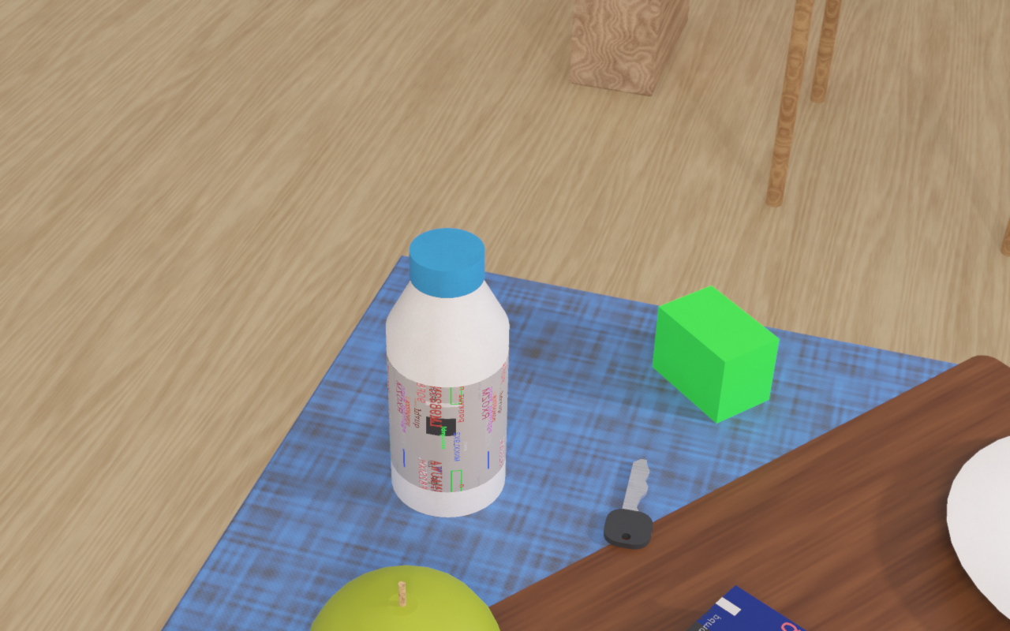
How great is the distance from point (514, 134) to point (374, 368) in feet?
6.261

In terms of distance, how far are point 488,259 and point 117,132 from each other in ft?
2.466

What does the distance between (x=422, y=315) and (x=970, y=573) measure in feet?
0.804

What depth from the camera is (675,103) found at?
2.685m

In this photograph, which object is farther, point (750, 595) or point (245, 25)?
point (245, 25)

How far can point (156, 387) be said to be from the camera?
6.620ft

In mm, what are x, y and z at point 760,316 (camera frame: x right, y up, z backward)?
(380, -2, -2174)

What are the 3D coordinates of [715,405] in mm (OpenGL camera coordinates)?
(98, -42, -679)

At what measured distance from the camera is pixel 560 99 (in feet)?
8.820

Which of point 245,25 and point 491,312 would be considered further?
point 245,25

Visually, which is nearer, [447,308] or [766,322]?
[447,308]

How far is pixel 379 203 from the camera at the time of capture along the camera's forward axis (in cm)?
239.8

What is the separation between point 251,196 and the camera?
240.7 centimetres

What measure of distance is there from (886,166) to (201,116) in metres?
1.211

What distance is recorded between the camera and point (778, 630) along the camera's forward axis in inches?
22.21

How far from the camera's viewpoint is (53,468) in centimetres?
188.5

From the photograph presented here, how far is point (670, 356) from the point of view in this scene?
698 mm
